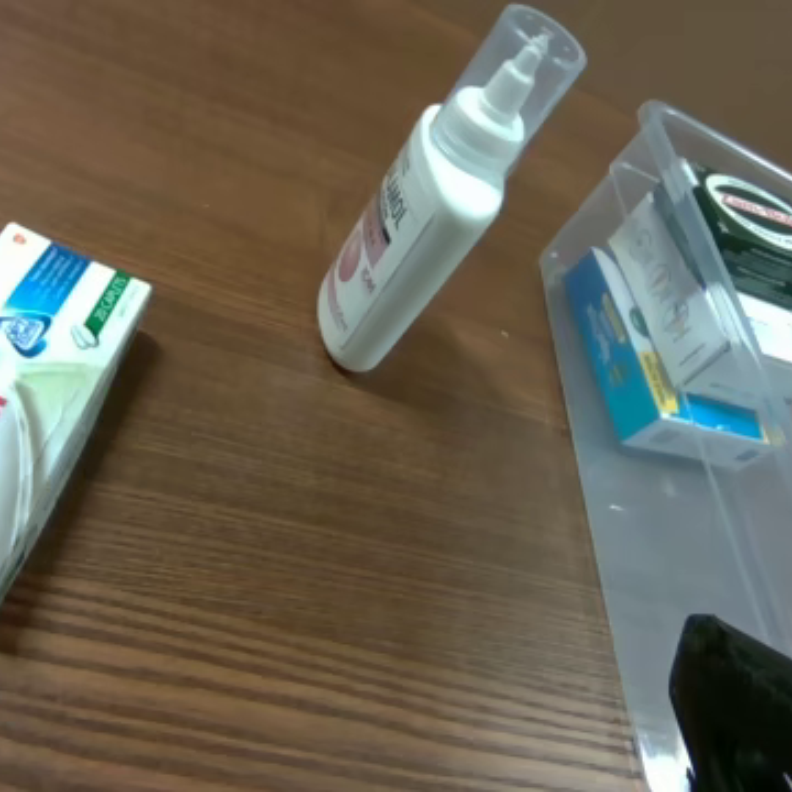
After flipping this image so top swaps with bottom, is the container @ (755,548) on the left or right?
right

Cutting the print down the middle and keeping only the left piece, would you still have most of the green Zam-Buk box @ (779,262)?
no

